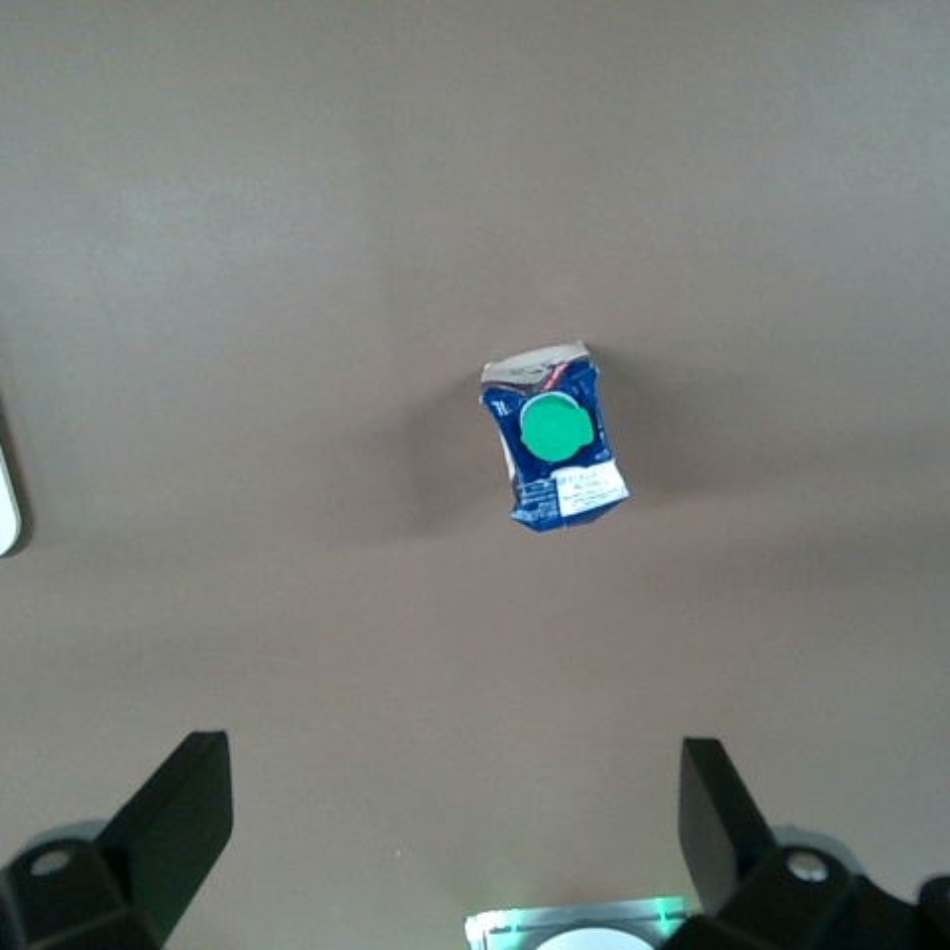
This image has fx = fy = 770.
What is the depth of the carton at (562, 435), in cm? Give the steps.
True span ≈ 4.9 cm
Edges: (506, 450), (602, 426)
Apparent span = √((602 − 506)² + (450 − 426)²) = 99 px
Depth = focal length × true span / apparent span = 770 × 4.9 / 99 = 38.1 cm
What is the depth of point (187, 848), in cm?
13.0
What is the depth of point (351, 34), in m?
0.516
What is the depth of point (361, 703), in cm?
63.6
